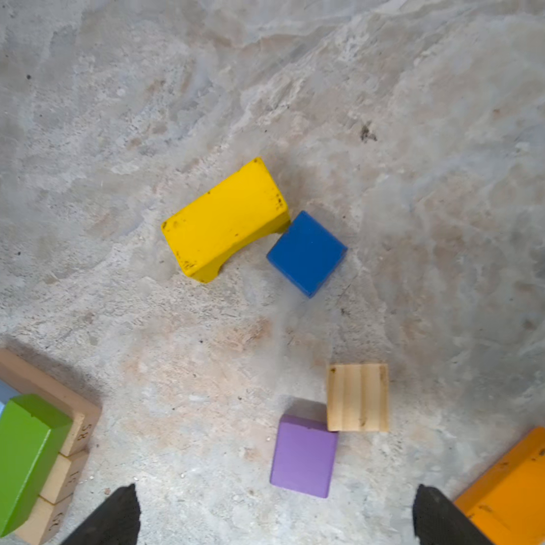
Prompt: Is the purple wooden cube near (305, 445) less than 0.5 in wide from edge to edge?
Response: No

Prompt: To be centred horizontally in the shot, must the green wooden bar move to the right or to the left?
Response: right

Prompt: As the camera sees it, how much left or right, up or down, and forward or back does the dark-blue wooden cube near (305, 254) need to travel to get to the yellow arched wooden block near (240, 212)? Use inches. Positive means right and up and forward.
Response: [-1.3, 0.7, -0.3]

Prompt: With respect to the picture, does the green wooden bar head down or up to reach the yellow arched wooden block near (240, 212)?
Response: up

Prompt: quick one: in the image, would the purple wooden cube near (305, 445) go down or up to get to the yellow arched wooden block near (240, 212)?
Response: up

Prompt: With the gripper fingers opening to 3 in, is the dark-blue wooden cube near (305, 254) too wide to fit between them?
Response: No

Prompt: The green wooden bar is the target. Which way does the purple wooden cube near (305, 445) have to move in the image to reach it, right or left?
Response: left

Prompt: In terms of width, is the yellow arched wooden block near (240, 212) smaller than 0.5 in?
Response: No

